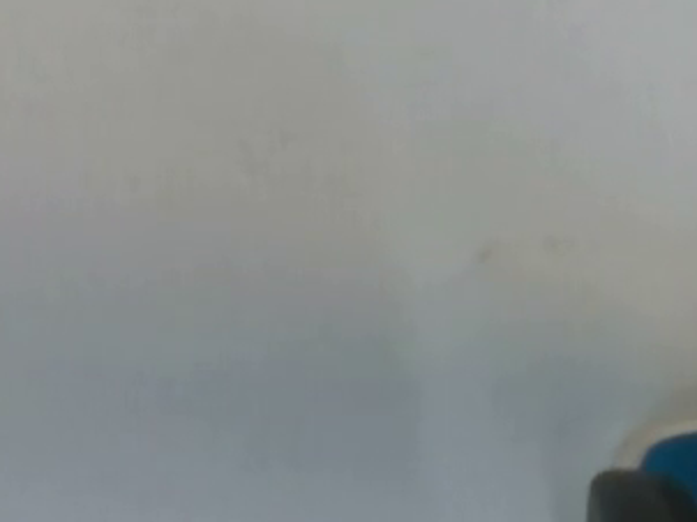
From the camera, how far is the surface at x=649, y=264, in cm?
14.4 cm
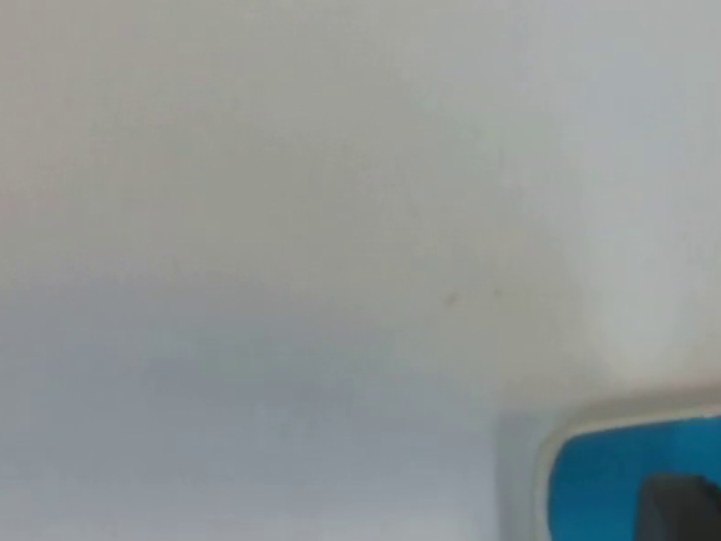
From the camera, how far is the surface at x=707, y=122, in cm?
15.5 cm
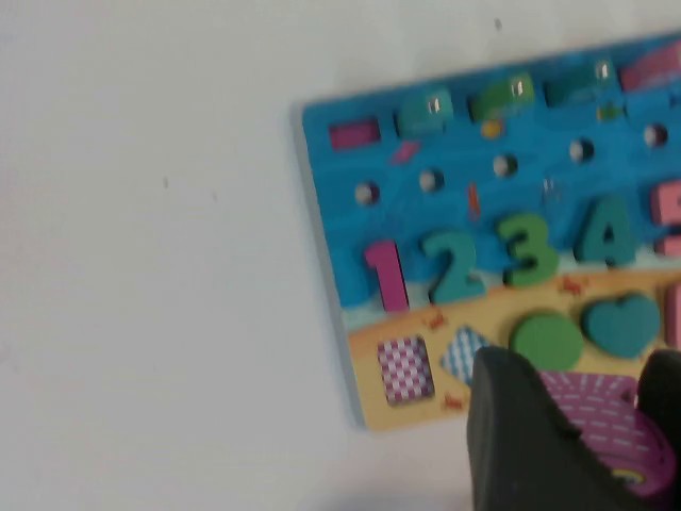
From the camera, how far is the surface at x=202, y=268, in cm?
33.3 cm
